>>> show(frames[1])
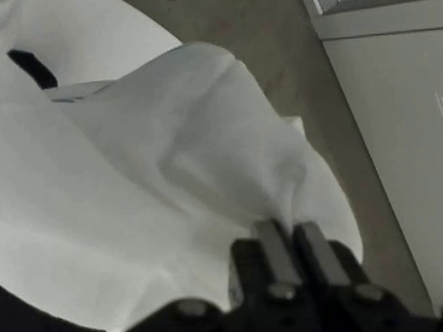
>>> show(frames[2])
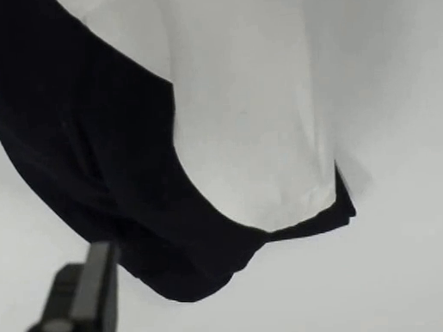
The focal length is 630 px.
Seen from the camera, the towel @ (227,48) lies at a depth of 0.38 m.
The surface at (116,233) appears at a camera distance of 0.45 m.
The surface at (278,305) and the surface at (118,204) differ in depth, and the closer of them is the surface at (118,204).
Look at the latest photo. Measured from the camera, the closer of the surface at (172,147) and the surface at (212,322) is the surface at (172,147).
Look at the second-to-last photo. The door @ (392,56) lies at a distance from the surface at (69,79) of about 1.00 m.
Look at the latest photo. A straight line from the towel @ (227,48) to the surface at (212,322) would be 0.24 m long.
